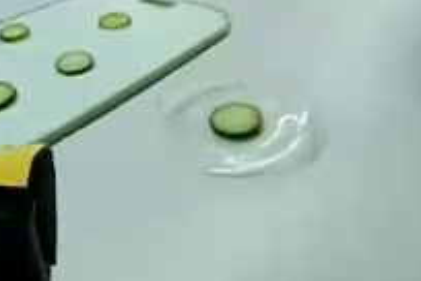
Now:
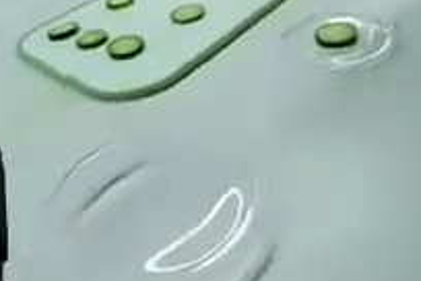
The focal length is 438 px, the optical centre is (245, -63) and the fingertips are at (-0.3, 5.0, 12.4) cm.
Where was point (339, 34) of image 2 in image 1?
[240, 120]
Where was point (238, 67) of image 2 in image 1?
[108, 146]
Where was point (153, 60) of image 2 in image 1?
[20, 119]
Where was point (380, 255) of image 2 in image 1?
out of view
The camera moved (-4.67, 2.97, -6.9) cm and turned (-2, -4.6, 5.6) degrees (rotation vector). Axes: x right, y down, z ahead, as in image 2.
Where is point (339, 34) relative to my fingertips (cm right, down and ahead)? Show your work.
Match in image 1: (240, 120)
Lens distortion: too large to triangulate
Depth by eye ~ 33.0 cm
Right of the camera ~ 7.4 cm
Down from the camera ~ 7.5 cm
From the fingertips = (right, down, depth) - fingertips = (7.4, 7.5, 33.0) - (-0.3, 5.0, 12.4) = (7.7, 2.5, 20.6) cm
Would the fingertips close on that exact spot? no
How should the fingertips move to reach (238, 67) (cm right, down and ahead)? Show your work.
Match in image 1: (108, 146)
Lens distortion: too large to triangulate
Depth by eye ~ 31.7 cm
Right of the camera ~ -0.5 cm
Down from the camera ~ 9.6 cm
From the fingertips = (right, down, depth) - fingertips = (-0.5, 9.6, 31.7) - (-0.3, 5.0, 12.4) = (-0.2, 4.6, 19.3) cm
Would the fingertips close on that exact spot? no
